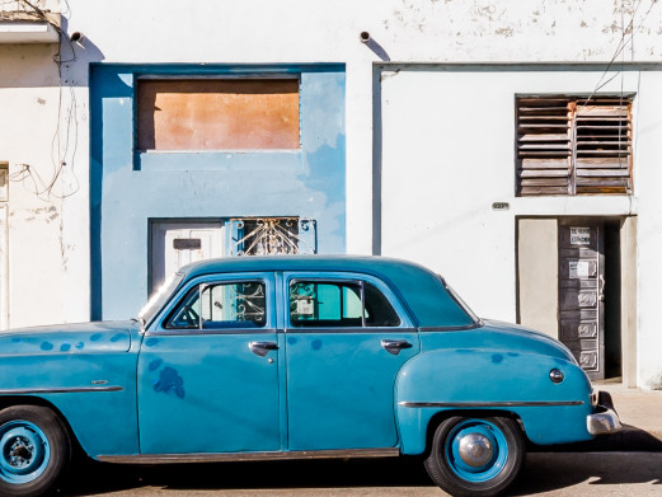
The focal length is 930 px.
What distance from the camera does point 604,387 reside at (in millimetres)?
10946

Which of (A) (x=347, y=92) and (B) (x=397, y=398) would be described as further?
(A) (x=347, y=92)

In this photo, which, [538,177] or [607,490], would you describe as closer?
[607,490]

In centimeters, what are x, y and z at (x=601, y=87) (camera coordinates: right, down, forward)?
(311, -185, 1089)

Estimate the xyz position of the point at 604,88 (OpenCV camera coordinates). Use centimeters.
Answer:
(314, -184, 1089)

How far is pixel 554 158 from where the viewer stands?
1098cm

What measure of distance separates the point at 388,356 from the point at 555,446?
1.32 metres

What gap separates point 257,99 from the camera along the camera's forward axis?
10931 mm

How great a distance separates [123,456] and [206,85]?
584 centimetres

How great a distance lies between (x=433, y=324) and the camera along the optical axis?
6.23 meters

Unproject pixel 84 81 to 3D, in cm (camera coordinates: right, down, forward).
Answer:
(-276, -186, 1051)

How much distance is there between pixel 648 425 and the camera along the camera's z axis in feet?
27.5

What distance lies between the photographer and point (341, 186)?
35.1 feet

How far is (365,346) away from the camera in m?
6.09

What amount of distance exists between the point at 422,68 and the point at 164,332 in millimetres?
5829

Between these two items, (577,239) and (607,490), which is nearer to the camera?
(607,490)

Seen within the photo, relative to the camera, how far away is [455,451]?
616 centimetres

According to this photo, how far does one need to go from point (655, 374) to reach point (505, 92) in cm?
365

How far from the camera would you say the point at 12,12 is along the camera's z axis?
33.9 feet

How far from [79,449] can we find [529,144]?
6.72 m

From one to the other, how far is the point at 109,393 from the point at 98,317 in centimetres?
480
